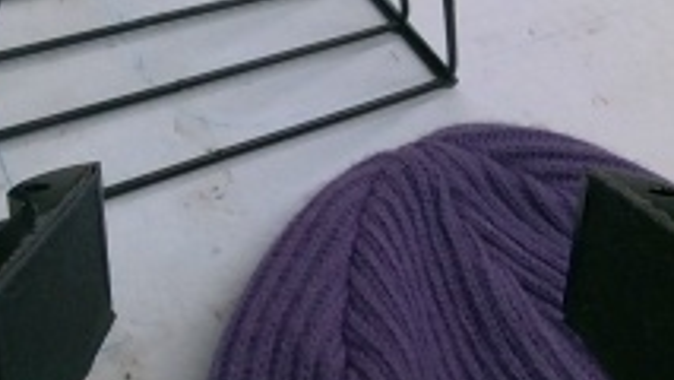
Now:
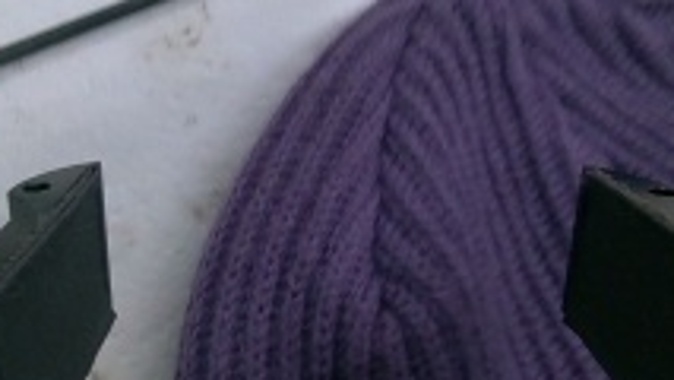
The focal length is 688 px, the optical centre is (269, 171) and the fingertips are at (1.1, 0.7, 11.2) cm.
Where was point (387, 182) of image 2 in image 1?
[353, 283]
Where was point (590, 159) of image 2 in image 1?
[505, 279]
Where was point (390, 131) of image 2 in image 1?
[356, 250]
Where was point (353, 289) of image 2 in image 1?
[327, 350]
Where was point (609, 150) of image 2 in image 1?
[519, 273]
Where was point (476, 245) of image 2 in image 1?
[418, 332]
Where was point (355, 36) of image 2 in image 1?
[333, 189]
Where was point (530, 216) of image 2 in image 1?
[461, 319]
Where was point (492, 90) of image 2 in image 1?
[430, 228]
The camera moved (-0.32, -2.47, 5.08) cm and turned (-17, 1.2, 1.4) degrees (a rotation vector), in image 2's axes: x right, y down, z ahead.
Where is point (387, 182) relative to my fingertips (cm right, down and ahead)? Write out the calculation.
Match in image 1: (353, 283)
Lens distortion: small
With the camera's turn undone = (353, 283) rotated by (17, -1.2, -1.4) degrees = (338, 75)
Parallax in y = 75 - 182 = -107 px
Pixels from centre = 75 - 171 = -96 px
Depth = (focal length * move down - pixels from centre * move ahead) / parallax = (688 * (-2.47) - (-96) * 5.08) / (-107) = (-1699.36 - (-487.68)) / (-107) = -1211.68 / (-107) = 11.3 cm
Right of the camera = (x - centre x) * depth / focal length = (387 - 269) * 11.3 / 688 = 1.9 cm
Down from the camera = (y - centre y) * depth / focal length = (182 - 171) * 11.3 / 688 = 0.2 cm
From the fingertips = (right, down, depth) - fingertips = (1.9, 0.2, 11.3) - (1.1, 0.7, 11.2) = (0.8, -0.5, 0.1) cm
Would the fingertips close on that exact spot? yes
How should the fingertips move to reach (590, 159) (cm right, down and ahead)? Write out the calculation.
Match in image 1: (505, 279)
Lens distortion: small
With the camera's turn undone = (505, 279) rotated by (17, -1.2, -1.4) degrees = (489, 68)
Parallax in x = 489 - 590 = -101 px
Pixels from centre = 489 - 269 = 220 px
Depth = (focal length * move right - pixels from centre * move ahead) / parallax = (688 * (-0.32) - 220 * 5.08) / (-101) = (-220.16 - 1117.6) / (-101) = -1337.76 / (-101) = 13.2 cm
Right of the camera = (x - centre x) * depth / focal length = (590 - 269) * 13.2 / 688 = 6.2 cm
Down from the camera = (y - centre y) * depth / focal length = (159 - 171) * 13.2 / 688 = -0.2 cm
From the fingertips = (right, down, depth) - fingertips = (6.2, -0.2, 13.2) - (1.1, 0.7, 11.2) = (5.1, -0.9, 2.0) cm
Would the fingertips close on that exact spot? no
